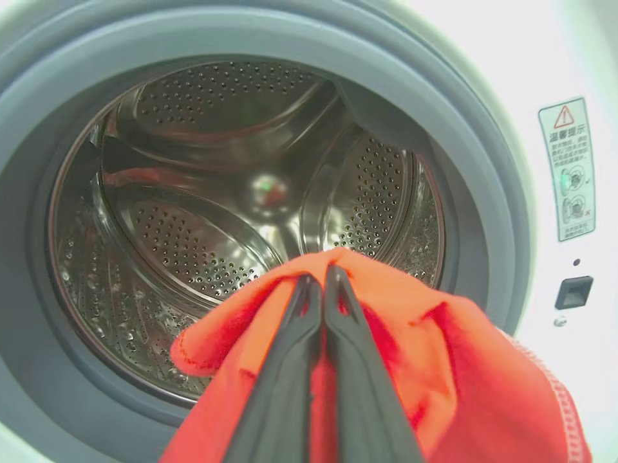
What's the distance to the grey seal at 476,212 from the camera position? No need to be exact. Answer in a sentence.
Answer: The grey seal at 476,212 has a depth from the camera of 0.16 meters.
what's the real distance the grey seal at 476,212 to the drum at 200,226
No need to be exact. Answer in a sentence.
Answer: From the grey seal at 476,212 to the drum at 200,226 it is 0.41 meters.
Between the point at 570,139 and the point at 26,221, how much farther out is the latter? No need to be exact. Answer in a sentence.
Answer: With the point at 570,139 set to zero depth, the point at 26,221 sits at 0.03 meters.
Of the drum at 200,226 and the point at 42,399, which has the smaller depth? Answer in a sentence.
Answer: Of the two, the drum at 200,226 and the point at 42,399, the one nearest the camera is the point at 42,399.
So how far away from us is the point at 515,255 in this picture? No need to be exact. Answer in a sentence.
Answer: Seen from the camera, the point at 515,255 lies at a depth of 0.17 meters.
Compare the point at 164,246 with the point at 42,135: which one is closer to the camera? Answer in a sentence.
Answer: Of the point at 42,135 and the point at 164,246, the one nearer the lens is the point at 42,135.
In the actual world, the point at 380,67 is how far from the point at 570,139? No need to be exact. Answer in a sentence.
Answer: Measured point to point, the point at 380,67 and the point at 570,139 are 0.10 meters apart.
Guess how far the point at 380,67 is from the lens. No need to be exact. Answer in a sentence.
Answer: Relative to the camera, the point at 380,67 sits at a depth of 0.12 meters.
